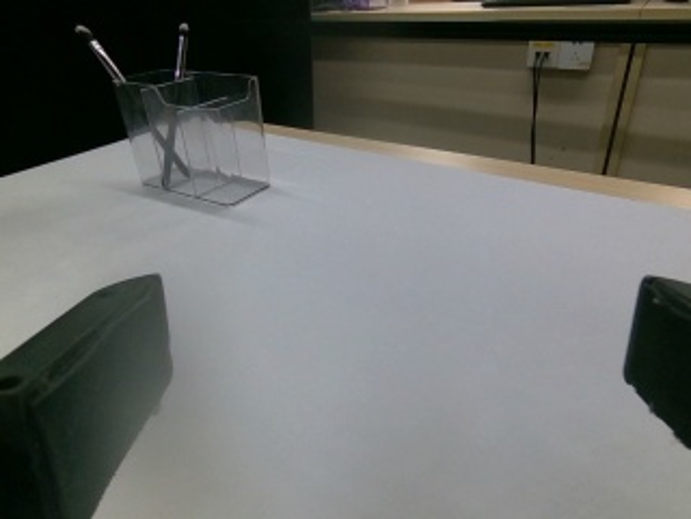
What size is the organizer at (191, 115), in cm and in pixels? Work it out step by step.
Physical size ≈ 11.8 cm
Edges: (185, 75), (201, 197)
Apparent size = √((201 − 185)² + (197 − 75)²) = 123 px
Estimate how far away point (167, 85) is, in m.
0.417
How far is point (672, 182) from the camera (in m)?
1.335
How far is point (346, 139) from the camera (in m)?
0.639
